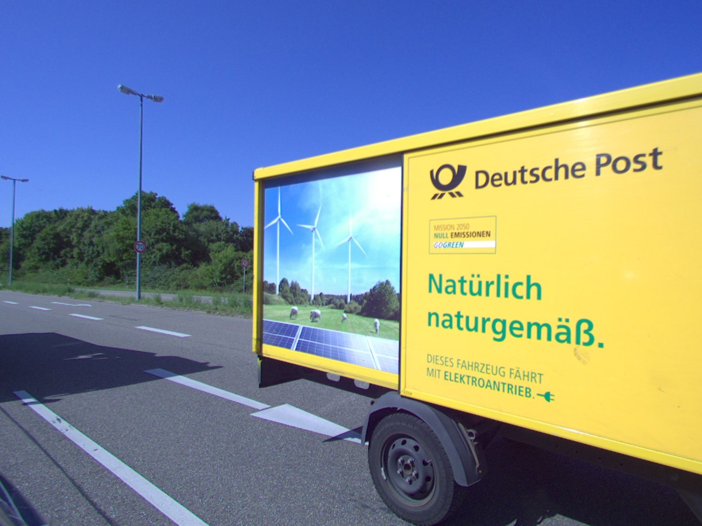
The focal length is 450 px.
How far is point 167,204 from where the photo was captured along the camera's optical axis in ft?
197

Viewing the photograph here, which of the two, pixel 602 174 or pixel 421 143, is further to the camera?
pixel 421 143

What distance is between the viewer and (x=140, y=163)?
22.9m

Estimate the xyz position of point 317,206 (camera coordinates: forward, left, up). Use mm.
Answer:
(3213, 234, 388)

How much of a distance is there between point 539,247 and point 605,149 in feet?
1.60

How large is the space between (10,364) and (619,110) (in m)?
9.28

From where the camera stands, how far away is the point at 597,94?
1894mm

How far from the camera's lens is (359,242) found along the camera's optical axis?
2.93 m

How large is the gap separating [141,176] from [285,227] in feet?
72.8

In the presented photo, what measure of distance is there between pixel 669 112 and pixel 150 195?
65295mm

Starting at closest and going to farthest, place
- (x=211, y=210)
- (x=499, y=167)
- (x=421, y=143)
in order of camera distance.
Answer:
1. (x=499, y=167)
2. (x=421, y=143)
3. (x=211, y=210)

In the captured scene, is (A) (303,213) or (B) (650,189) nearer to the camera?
(B) (650,189)

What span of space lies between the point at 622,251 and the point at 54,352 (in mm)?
9891

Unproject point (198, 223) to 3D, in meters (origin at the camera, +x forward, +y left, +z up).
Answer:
(69.81, 23.28, 5.91)

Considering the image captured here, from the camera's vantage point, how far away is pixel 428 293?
2.50m

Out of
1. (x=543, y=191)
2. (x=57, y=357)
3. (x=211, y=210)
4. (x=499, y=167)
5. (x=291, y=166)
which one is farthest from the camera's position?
(x=211, y=210)

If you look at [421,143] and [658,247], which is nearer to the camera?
[658,247]

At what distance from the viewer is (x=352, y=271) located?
9.82 feet

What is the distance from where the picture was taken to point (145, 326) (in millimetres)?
13089

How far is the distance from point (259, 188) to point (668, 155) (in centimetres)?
269

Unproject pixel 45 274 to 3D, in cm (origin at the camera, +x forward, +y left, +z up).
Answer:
(8017, 5341, -197)

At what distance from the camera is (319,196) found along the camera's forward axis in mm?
3191

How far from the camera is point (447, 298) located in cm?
240
